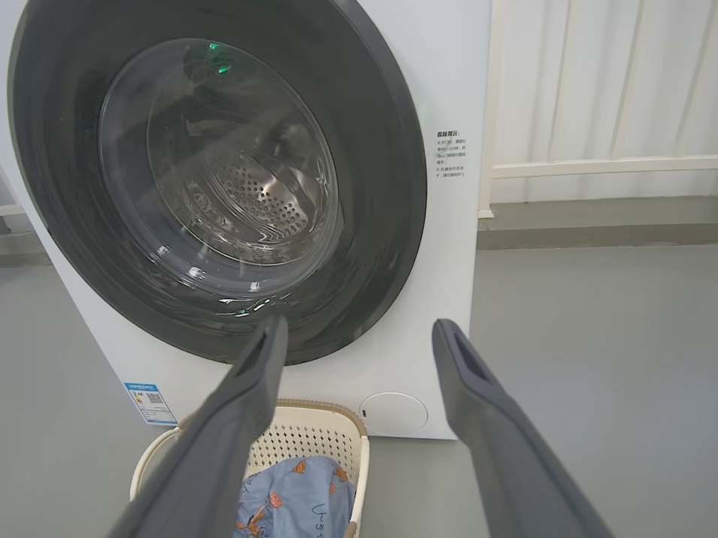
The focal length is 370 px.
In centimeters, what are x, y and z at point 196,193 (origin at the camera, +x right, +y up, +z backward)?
(-21.2, 9.9, -47.5)

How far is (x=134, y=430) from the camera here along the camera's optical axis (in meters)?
0.67

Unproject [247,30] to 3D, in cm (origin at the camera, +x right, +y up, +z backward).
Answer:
(-9.6, 20.5, -30.9)

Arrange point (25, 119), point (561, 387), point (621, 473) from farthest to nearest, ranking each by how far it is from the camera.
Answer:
point (561, 387), point (621, 473), point (25, 119)

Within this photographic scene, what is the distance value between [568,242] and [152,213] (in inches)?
43.77

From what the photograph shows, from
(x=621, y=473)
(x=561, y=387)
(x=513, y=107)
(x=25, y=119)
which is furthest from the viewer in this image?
(x=513, y=107)

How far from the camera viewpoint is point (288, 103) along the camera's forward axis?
378 millimetres

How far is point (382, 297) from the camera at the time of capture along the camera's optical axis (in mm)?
407

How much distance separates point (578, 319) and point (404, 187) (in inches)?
27.07

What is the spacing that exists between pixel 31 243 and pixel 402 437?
1458 millimetres

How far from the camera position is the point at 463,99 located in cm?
34.1

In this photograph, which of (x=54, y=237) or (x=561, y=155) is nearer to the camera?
(x=54, y=237)

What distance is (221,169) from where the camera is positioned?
17.93 inches

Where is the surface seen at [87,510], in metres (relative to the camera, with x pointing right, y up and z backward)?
(-0.418, -0.373, -0.539)

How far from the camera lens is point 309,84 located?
0.33 m

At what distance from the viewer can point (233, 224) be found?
19.38 inches

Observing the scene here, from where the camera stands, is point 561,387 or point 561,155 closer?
point 561,387

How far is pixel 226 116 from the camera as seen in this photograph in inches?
16.23

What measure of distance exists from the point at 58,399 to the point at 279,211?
0.70 m

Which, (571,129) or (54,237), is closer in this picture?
(54,237)

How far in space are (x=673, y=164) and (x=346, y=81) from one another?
1161 millimetres

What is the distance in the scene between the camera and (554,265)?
41.24 inches

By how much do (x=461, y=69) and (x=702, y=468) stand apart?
0.63 m
